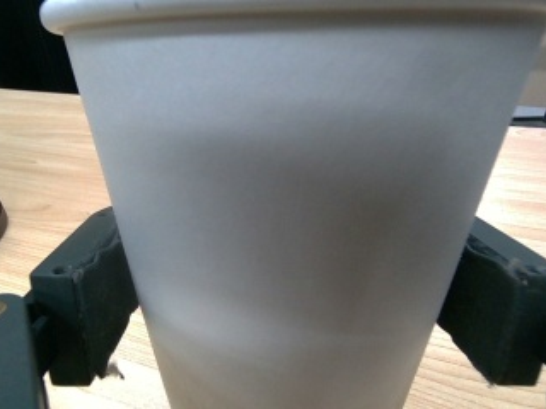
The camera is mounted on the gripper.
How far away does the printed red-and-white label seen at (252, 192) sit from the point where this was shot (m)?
I can't answer that: there isn't a printed red-and-white label in the photo.

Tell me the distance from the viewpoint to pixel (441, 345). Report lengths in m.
0.179 meters.

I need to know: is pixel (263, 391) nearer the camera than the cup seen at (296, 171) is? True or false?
False.

